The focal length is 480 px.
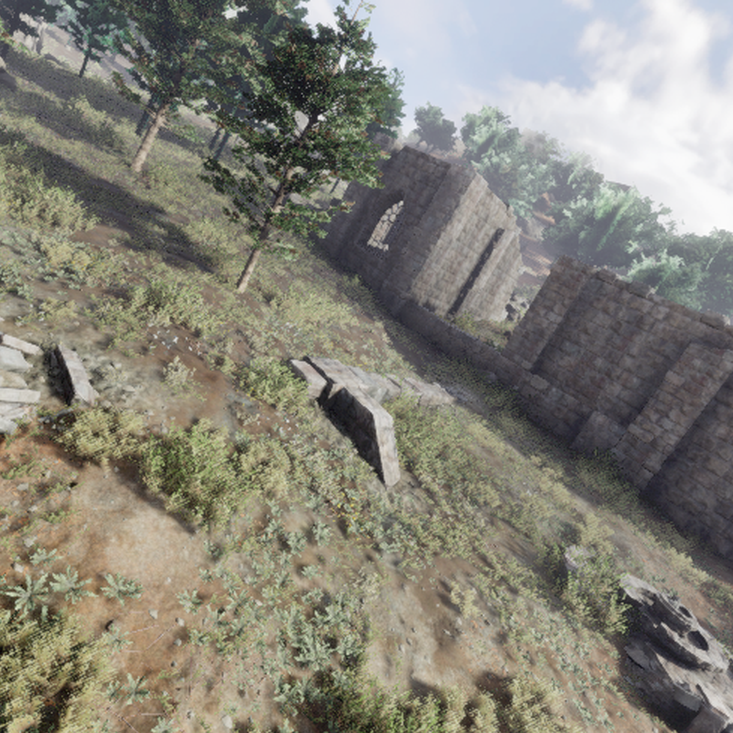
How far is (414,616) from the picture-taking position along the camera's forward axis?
7.58 m

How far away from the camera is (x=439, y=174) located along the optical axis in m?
20.8

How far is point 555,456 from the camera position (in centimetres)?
1601

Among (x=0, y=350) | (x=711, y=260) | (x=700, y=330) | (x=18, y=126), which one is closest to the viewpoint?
(x=0, y=350)

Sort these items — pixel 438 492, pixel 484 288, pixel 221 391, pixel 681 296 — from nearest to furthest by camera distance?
1. pixel 221 391
2. pixel 438 492
3. pixel 484 288
4. pixel 681 296

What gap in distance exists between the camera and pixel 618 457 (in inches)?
635

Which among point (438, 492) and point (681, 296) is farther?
point (681, 296)

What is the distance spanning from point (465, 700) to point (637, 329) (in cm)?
1389

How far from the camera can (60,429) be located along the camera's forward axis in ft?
21.0

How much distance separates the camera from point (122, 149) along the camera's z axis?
2101 cm

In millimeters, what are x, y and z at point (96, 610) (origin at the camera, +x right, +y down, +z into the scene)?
(-2791, 2509, 4959)

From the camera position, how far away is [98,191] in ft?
47.6

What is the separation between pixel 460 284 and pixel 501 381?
7465 mm

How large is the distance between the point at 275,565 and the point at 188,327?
5.73 meters

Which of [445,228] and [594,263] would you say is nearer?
[445,228]

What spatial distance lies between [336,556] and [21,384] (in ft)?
17.5

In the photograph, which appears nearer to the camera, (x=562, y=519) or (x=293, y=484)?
(x=293, y=484)

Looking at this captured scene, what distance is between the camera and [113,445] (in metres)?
6.32

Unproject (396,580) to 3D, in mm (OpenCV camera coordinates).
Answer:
(471, 3458, 8024)

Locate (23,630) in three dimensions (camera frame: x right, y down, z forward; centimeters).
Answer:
(-307, 235, 427)

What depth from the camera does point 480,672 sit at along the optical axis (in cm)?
730

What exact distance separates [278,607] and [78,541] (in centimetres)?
252

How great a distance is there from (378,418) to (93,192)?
38.2ft
